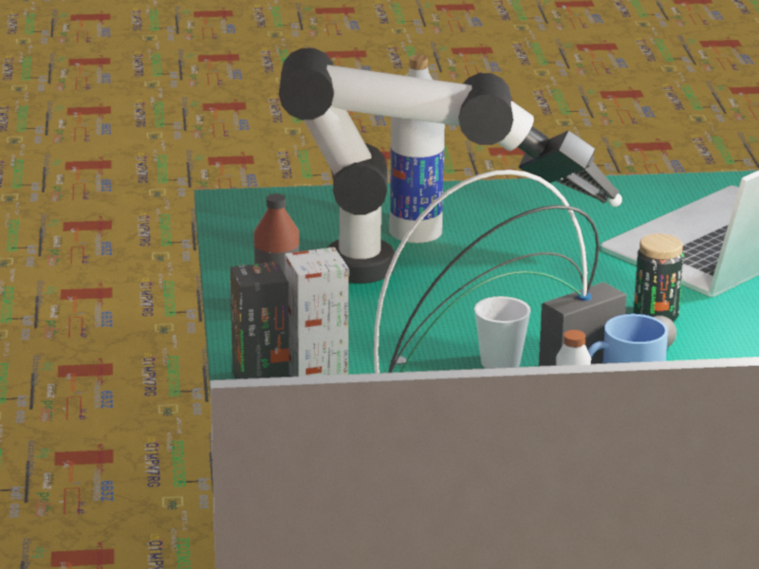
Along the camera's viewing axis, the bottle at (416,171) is 12.6 ft out.
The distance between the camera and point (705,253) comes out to 12.6 ft.
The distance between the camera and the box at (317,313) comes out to 11.1 ft.
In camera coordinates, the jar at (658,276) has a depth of 11.8 ft.
